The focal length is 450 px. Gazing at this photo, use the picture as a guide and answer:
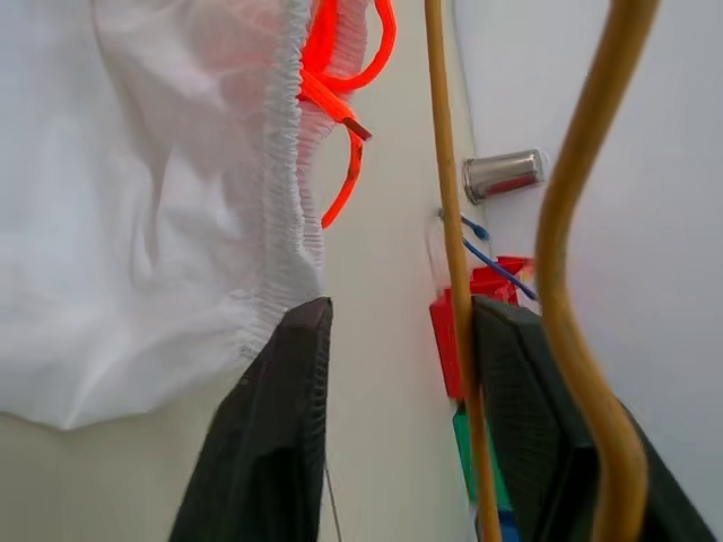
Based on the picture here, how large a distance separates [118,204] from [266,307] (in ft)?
0.205

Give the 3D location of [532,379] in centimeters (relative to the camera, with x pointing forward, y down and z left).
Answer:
(6.5, 1.6, -2.6)

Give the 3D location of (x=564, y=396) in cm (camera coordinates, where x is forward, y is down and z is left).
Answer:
(6.1, 1.7, -2.9)

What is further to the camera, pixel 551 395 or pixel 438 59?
pixel 438 59

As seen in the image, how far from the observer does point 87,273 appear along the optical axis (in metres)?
0.132

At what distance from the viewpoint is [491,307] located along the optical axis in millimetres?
87

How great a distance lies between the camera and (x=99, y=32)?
0.155 metres

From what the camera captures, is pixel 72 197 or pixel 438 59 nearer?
pixel 438 59

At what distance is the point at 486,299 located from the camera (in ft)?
0.304

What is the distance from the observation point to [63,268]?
13.0 centimetres

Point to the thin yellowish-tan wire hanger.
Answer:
[450,226]

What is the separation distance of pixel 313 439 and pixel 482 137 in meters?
0.609

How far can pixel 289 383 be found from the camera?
0.215ft

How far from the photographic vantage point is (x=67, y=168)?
13.9 centimetres

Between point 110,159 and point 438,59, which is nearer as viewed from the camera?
point 438,59

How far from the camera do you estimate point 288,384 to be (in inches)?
2.57

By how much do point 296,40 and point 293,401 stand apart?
0.081m
